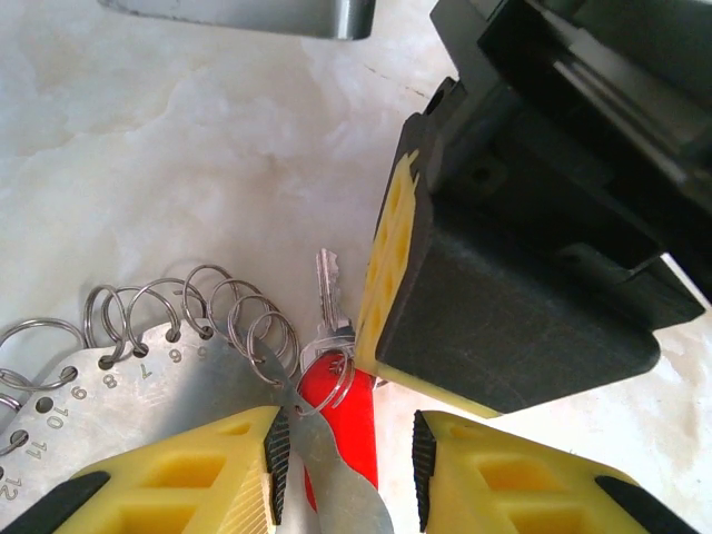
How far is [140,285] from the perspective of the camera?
14.1 cm

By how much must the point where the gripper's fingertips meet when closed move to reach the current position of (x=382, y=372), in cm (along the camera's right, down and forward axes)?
(0.6, -1.2, 0.1)

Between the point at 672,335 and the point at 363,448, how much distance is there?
0.486 feet

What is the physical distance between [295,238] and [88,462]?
93 mm

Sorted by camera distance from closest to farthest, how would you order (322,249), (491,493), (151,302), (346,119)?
1. (491,493)
2. (151,302)
3. (322,249)
4. (346,119)

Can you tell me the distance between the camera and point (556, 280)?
7.8 centimetres

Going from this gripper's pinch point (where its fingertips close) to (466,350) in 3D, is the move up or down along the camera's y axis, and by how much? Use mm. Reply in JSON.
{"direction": "up", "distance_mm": 18}

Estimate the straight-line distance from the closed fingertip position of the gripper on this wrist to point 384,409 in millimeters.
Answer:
56

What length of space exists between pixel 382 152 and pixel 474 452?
0.448 feet

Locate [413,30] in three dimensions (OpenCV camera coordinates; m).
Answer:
(0.032, -0.117, 0.213)

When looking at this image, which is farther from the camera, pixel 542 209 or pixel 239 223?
pixel 239 223

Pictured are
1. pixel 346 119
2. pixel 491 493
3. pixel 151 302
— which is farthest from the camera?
pixel 346 119

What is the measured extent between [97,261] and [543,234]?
0.433 feet

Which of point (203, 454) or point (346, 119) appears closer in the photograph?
point (203, 454)

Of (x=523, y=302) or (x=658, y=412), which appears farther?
(x=658, y=412)

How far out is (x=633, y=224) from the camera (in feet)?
0.229

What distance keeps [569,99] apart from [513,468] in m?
0.059

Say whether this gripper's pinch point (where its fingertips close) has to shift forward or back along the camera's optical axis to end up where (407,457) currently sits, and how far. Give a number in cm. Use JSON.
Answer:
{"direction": "forward", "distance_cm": 5.0}

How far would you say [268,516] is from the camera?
7.7cm

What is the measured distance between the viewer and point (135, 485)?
61 mm

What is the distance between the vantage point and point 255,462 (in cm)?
6.8

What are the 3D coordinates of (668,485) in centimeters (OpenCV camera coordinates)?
(12.0, 8.1, 16.3)

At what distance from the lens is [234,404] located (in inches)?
5.36

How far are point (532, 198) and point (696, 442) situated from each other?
0.168 metres

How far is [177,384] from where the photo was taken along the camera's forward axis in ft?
0.440

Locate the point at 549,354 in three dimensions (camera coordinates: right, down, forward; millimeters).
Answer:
(40, 17, 86)

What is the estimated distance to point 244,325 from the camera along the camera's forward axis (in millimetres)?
145
